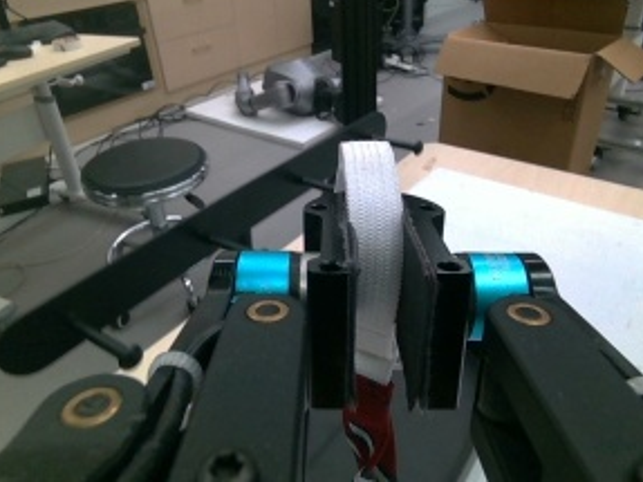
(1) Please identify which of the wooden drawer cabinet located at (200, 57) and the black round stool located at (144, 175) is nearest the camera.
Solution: The black round stool is nearer the lens.
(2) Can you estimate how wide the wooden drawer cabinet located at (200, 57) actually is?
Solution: About 26.9 cm.
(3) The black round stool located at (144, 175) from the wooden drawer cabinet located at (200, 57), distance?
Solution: Estimated: 194.8 cm.
